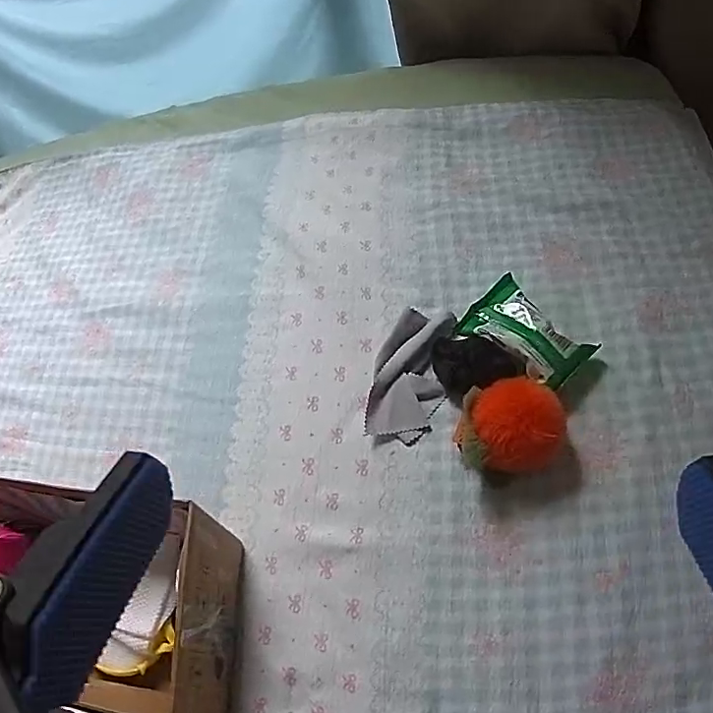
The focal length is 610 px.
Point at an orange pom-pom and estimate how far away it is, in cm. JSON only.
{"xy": [518, 418], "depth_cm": 43.4}
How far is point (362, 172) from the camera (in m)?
0.715
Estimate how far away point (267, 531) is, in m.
0.468
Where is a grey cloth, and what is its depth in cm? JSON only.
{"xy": [398, 409], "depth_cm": 51.7}
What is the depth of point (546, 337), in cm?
49.6
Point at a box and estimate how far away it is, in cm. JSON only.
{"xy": [185, 693], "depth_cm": 31.3}
